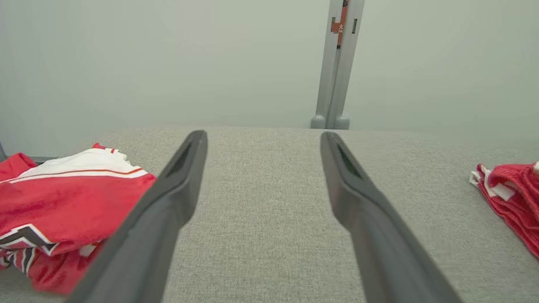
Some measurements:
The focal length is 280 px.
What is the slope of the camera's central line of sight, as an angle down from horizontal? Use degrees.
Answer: 34
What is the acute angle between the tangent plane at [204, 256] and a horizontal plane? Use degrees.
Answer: 0
